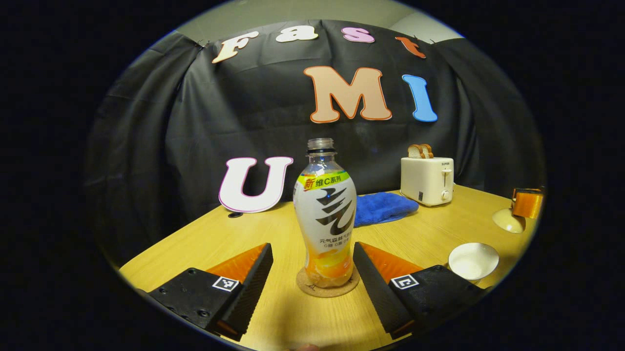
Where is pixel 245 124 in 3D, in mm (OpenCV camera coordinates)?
(-317, -289, 655)

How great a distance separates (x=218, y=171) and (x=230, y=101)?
40.4 cm

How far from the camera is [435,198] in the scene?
13.93 inches

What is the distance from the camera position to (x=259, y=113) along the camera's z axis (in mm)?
653

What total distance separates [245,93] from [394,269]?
0.87 m

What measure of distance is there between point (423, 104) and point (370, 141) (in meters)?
0.42

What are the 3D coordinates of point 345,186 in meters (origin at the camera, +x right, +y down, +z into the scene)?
(0.027, 0.009, 0.123)

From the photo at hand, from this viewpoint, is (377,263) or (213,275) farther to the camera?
(377,263)

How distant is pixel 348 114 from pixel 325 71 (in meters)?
0.29

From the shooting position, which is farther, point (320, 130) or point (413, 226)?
point (320, 130)

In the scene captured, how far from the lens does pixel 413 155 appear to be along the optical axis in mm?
475

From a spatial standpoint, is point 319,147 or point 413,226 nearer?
point 319,147

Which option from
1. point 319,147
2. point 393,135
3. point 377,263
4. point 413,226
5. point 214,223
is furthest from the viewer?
point 393,135

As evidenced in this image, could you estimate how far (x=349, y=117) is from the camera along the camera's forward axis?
63.1 centimetres

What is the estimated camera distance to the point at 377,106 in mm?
600

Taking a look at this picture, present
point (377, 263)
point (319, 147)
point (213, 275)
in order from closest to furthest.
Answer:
point (213, 275)
point (377, 263)
point (319, 147)

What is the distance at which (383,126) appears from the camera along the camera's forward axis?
0.61m

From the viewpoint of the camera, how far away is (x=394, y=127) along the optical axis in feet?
1.99

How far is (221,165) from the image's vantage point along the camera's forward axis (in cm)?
65.9

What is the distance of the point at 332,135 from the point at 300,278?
24.35 inches

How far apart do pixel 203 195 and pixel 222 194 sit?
0.18 metres

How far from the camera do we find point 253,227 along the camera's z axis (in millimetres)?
399

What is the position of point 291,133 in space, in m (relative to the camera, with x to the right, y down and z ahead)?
(-0.095, -0.230, 0.682)
